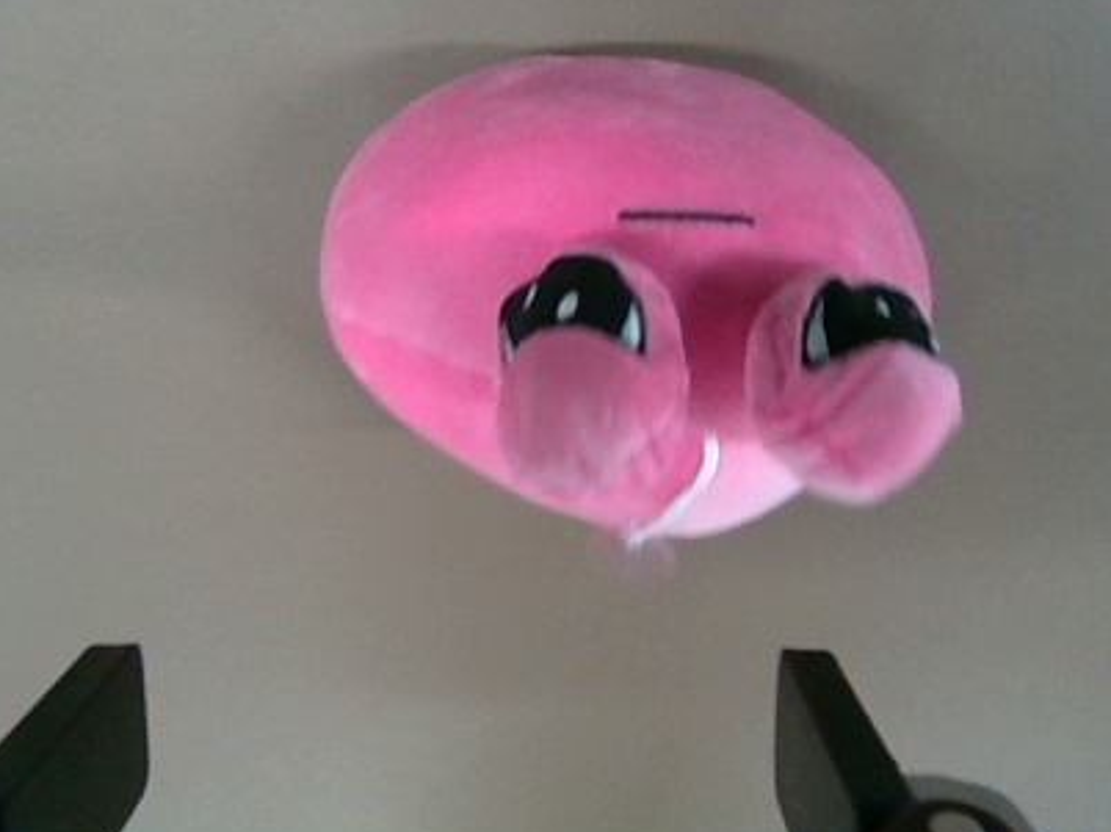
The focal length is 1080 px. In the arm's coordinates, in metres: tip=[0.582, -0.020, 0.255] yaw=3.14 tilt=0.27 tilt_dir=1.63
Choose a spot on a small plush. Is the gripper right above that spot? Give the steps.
Small plush: at (620, 280)
Going straight down, the gripper lands at: (479, 360)
Gap right in the picture: about 0.034 m
Gap up in the picture: about 0.034 m
Picture right, in the arm's axes = (cos(yaw), sin(yaw)) = (cos(3.14), sin(3.14)) = (-1.000, 0.002)
Picture up, in the arm's axes = (-sin(yaw), cos(yaw)) = (-0.002, -1.000)
Move = gap right * picture right + gap up * picture up = 0.034 * (-1.000, 0.002) + 0.034 * (-0.002, -1.000) = (-0.034, -0.034) m
Target = tip + move = (0.582, -0.020) + (-0.034, -0.034) = (0.548, -0.054) m
Length of the move = sqrt((-0.034)^2 + (-0.034)^2) = 0.048 m
Lined up (within 0.02 m)? 0.048 >= 0.02, so no
